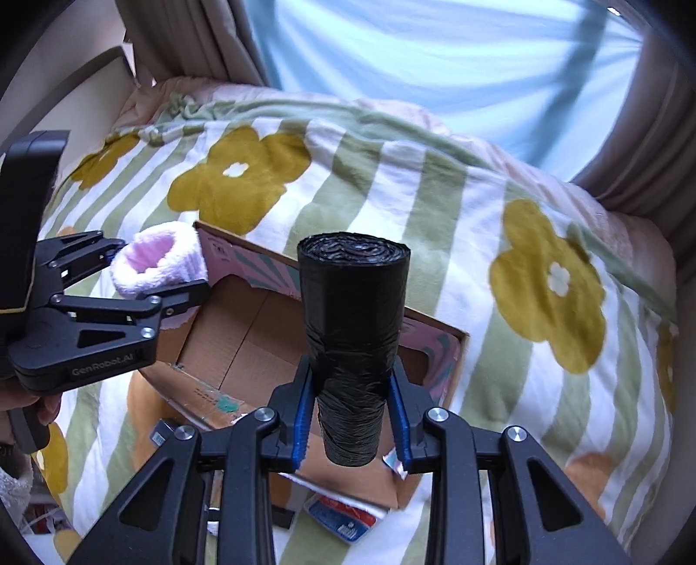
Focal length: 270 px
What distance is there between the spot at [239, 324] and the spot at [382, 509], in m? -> 0.262 meters.
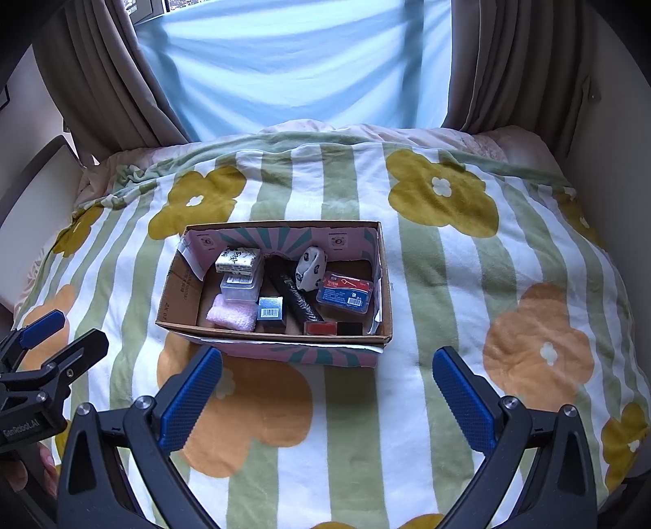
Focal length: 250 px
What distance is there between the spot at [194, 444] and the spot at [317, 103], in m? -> 1.026 meters.
